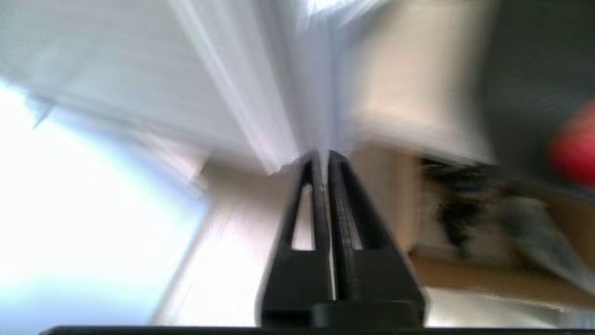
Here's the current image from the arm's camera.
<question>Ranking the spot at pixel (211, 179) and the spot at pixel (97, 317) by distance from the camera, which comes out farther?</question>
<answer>The spot at pixel (211, 179)</answer>
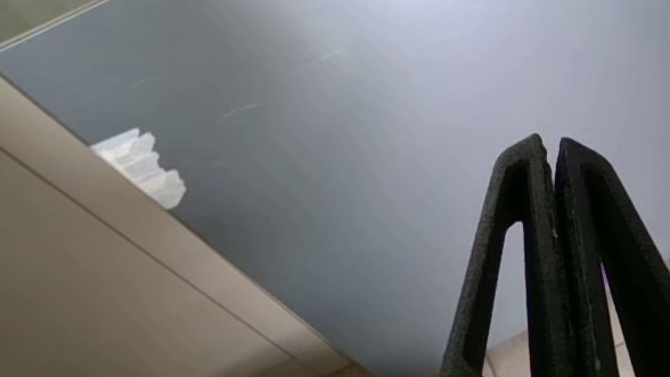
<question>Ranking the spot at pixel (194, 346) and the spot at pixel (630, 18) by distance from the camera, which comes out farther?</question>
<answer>The spot at pixel (194, 346)</answer>
